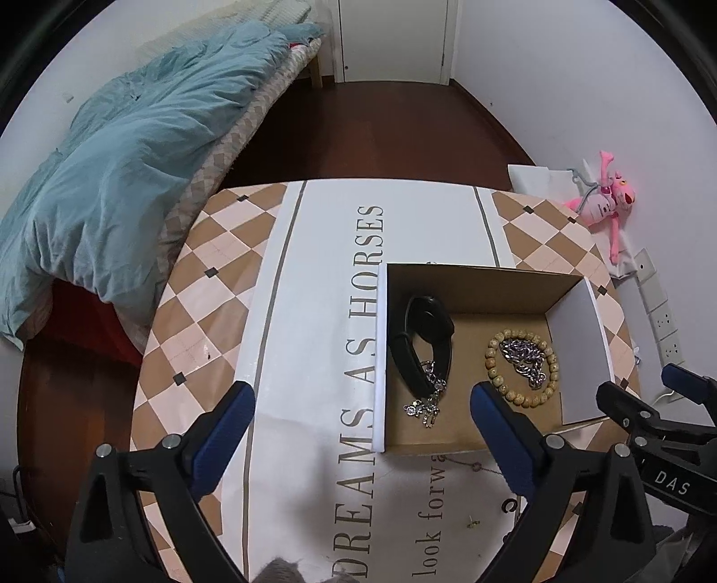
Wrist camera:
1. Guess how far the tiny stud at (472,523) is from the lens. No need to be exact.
It's 6 inches away.
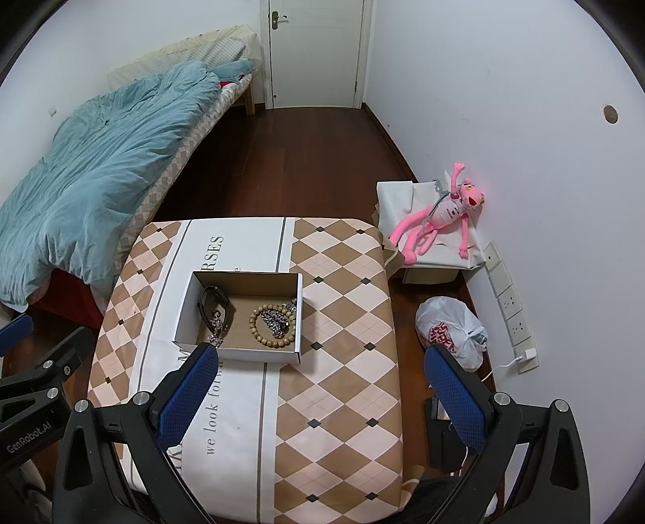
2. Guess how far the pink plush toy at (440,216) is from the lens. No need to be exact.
It's 32 inches away.
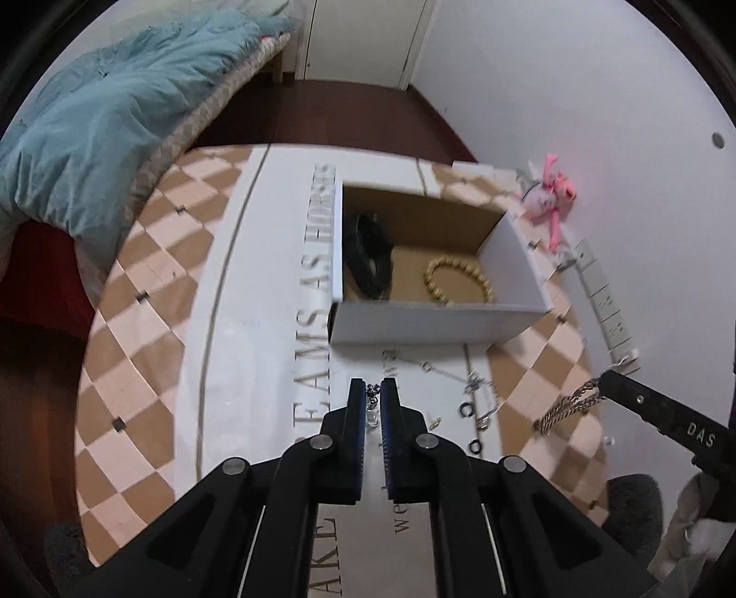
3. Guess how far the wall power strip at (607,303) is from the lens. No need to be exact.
It's 24 inches away.
